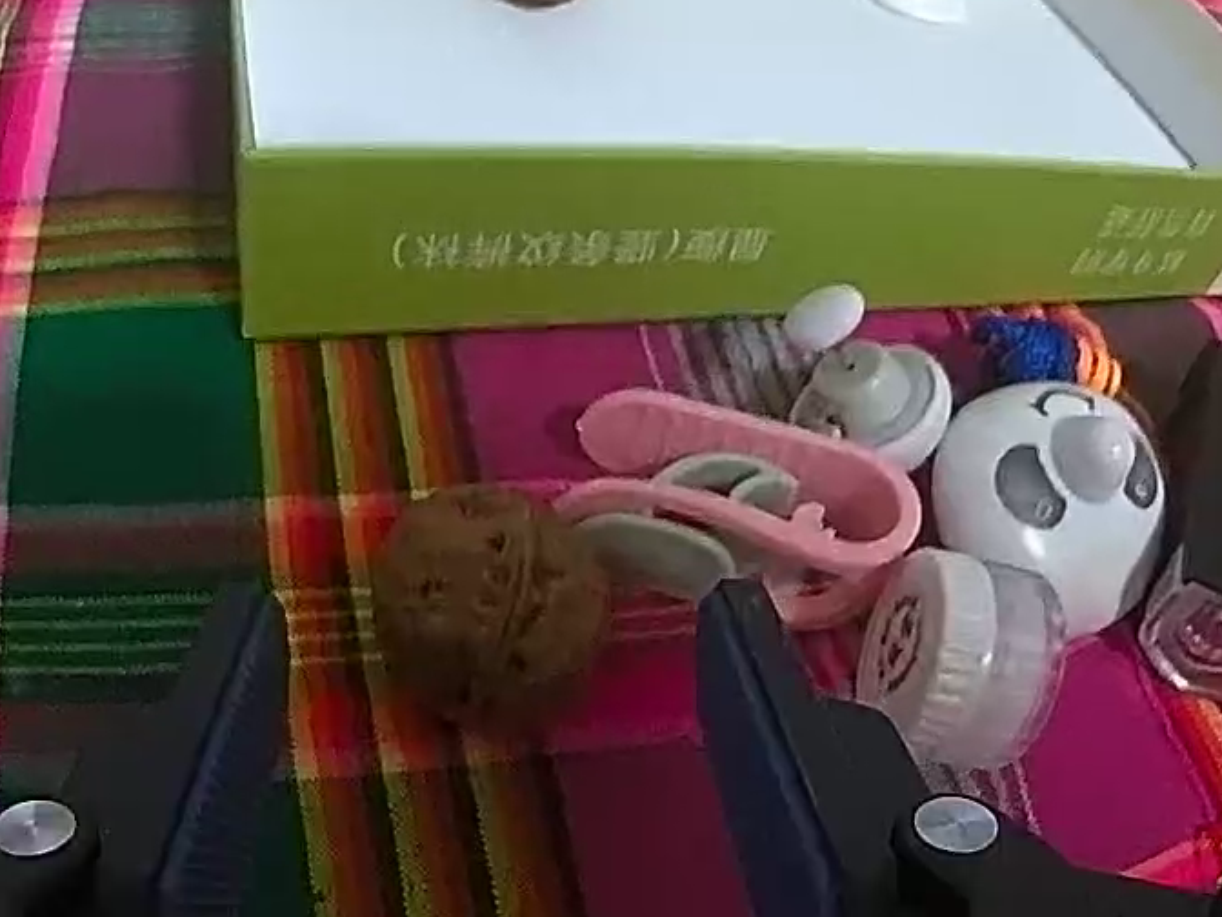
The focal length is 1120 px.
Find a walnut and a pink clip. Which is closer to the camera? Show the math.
Walnut: at (495, 610), depth ~ 11.8 cm
Pink clip: at (764, 510), depth ~ 14.9 cm
Compare the depths: 11.8 < 14.9
Closer: walnut
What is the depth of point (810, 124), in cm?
22.8
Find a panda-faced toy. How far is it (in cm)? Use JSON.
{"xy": [1046, 501], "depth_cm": 14.6}
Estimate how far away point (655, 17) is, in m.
0.25
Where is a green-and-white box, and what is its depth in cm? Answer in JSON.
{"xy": [764, 237], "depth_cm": 16.9}
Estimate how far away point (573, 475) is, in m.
0.16
